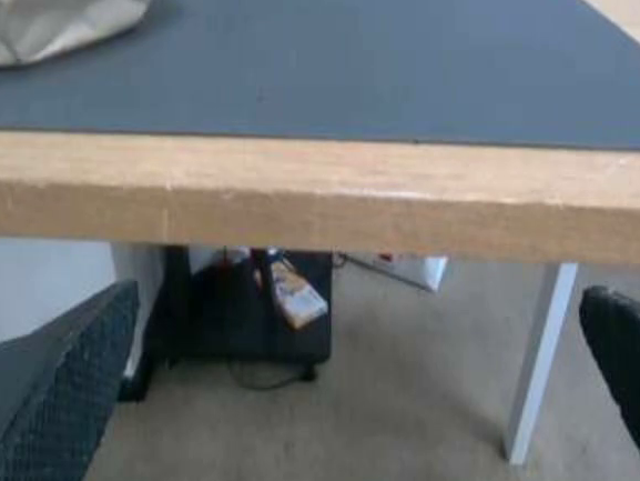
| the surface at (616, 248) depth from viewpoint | 0.205 m |
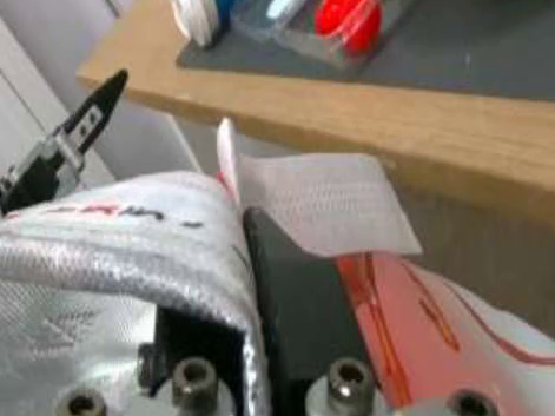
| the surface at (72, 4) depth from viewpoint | 1.212 m |
